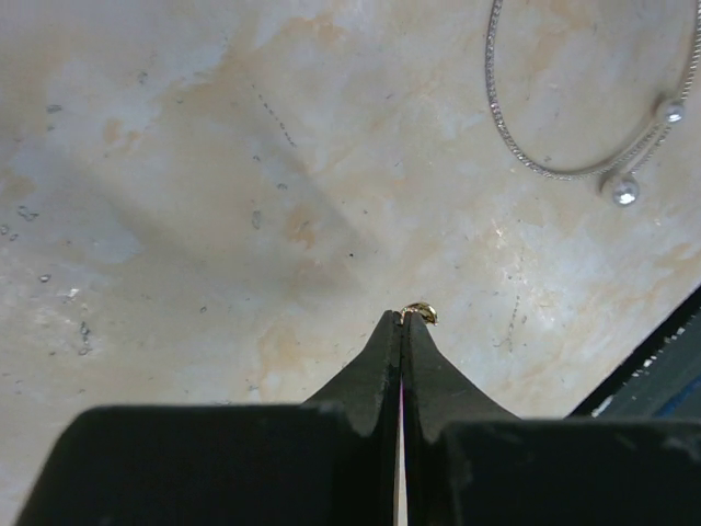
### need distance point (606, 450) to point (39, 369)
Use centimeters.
Approx. 16.4 cm

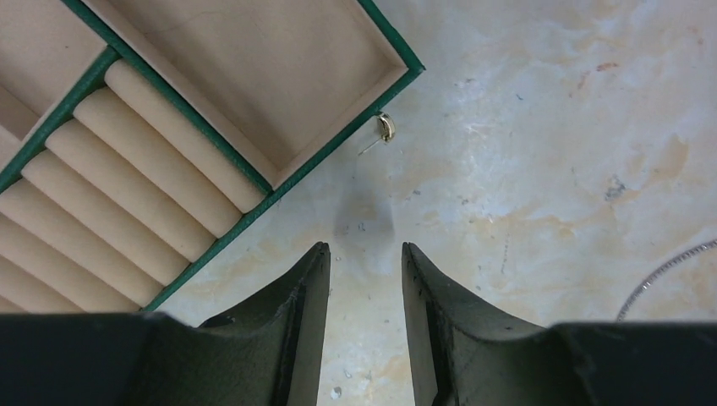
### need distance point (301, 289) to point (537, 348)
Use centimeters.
Approx. 6.6 cm

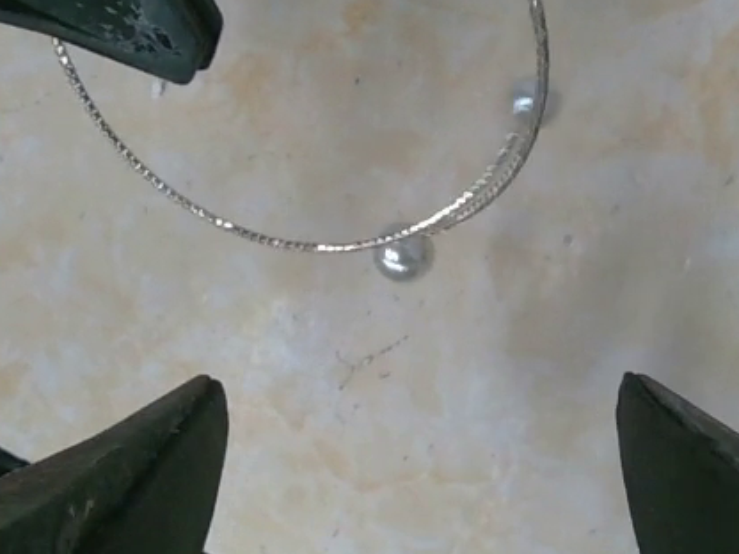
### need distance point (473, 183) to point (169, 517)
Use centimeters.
Approx. 16.0 cm

